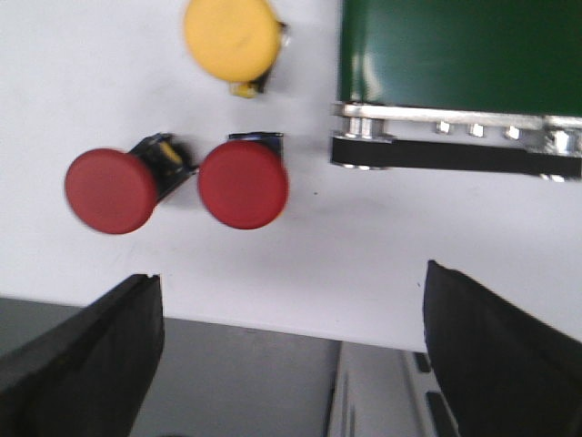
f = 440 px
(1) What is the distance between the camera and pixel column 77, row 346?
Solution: Around 3.0 inches
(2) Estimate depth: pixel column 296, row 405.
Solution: Around 42.1 inches
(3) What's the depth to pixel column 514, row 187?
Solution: Around 9.9 inches
